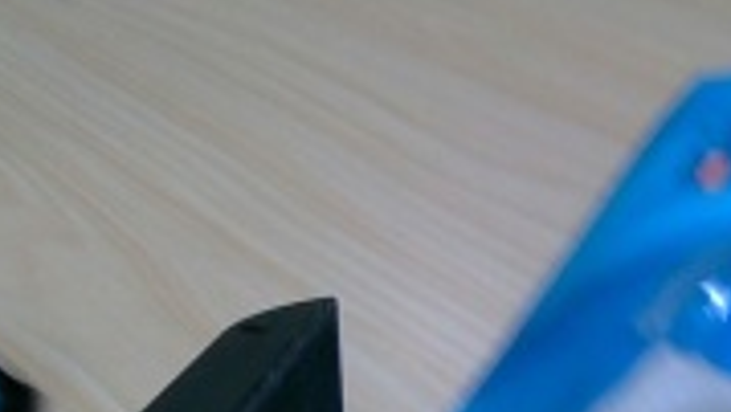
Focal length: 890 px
> Range to the point at x=659, y=185? In inches, please. A rough figure will do. Digits only.
7
> what depth is the blue wipes pack near x=671, y=246 at
In inches, please. A rough figure will do. Digits only.
7
> How far is the point at x=508, y=275 from where the picture was taken? In inches, please. A rough figure will do. Digits only.
10
> Let me know the depth of the point at x=136, y=369. In inches, please. A rough figure will do. Digits only.
10
> distance from camera to the point at x=671, y=365? In inches, please. A rough figure will do. Digits only.
6
> At what distance from the camera does the point at x=247, y=132 appear? In inches, please. A rough figure will do. Digits only.
13
> Quick one: depth of the point at x=67, y=83? In inches, please. A rough figure will do. Digits only.
15
> Camera-to-point at x=369, y=108 range? In inches, please. A rough figure will do. Digits only.
13
